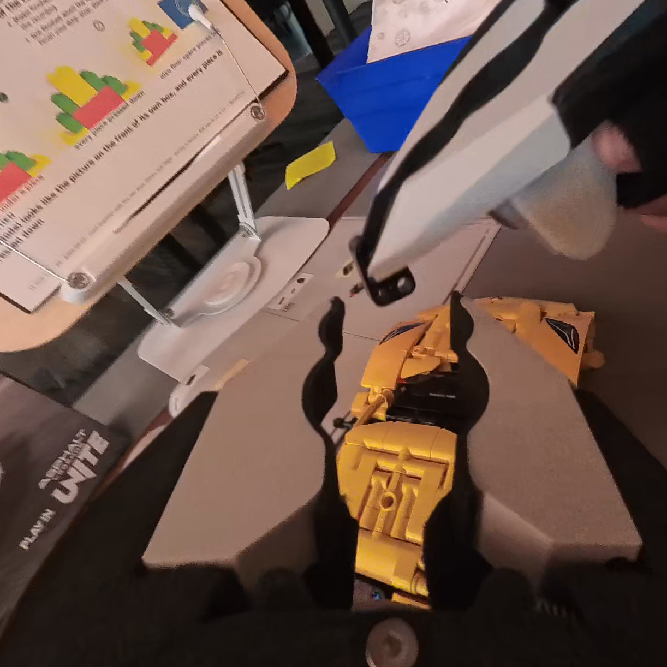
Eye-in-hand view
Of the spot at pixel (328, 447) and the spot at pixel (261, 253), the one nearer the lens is the spot at pixel (328, 447).
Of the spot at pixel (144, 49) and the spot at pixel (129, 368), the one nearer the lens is the spot at pixel (144, 49).
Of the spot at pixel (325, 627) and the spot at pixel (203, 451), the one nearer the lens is the spot at pixel (325, 627).
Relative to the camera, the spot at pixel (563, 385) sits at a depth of 9 cm.
